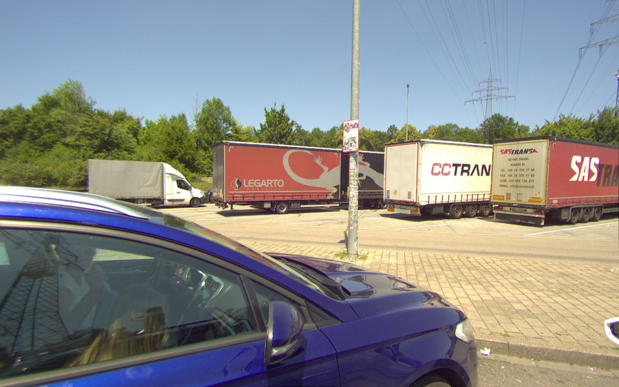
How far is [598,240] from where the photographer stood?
35.3 ft

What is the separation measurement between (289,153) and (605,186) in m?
17.9

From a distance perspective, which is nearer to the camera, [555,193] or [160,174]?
[555,193]

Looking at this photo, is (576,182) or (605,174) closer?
(576,182)

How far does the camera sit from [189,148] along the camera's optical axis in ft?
122

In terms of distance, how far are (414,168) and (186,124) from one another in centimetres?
3809

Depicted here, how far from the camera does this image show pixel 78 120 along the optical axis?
35577 millimetres

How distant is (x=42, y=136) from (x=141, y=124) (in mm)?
11502

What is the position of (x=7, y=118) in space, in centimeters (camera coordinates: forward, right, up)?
(3742, -3593, 875)

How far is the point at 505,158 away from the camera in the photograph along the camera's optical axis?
51.4 feet

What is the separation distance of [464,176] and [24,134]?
4757cm

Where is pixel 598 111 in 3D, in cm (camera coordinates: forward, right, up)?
(3561, 3212, 906)

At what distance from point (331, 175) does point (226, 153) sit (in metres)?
7.07

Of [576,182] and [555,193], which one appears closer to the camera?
[555,193]

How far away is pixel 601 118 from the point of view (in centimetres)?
3550

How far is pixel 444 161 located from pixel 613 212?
1319 centimetres

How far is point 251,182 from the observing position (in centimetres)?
1814

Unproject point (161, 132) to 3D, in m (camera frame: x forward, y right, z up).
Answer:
(42.60, -20.19, 8.12)

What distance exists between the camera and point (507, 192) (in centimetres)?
1560

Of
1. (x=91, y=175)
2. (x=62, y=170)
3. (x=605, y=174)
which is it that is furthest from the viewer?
(x=62, y=170)

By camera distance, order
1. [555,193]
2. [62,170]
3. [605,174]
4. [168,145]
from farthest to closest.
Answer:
[168,145]
[62,170]
[605,174]
[555,193]

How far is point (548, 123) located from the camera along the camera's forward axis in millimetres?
38274

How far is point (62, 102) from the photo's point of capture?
39.3 metres
